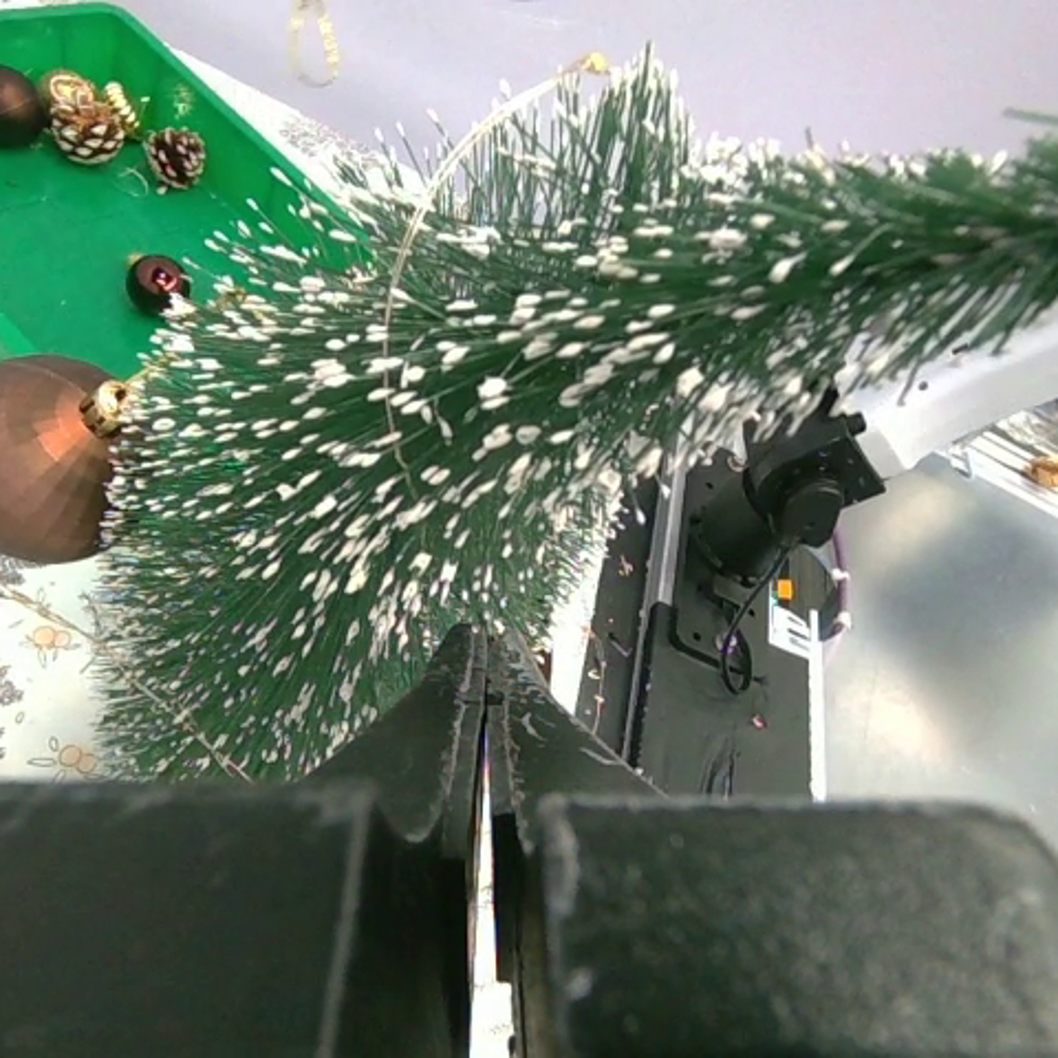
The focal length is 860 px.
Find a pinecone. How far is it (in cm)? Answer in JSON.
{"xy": [175, 153], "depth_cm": 58.9}
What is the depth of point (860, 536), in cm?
70.1
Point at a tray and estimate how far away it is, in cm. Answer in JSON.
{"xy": [18, 241], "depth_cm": 52.7}
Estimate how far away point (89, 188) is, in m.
0.58
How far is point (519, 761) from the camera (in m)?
0.09
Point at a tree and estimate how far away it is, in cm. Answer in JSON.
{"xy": [382, 450], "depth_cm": 14.7}
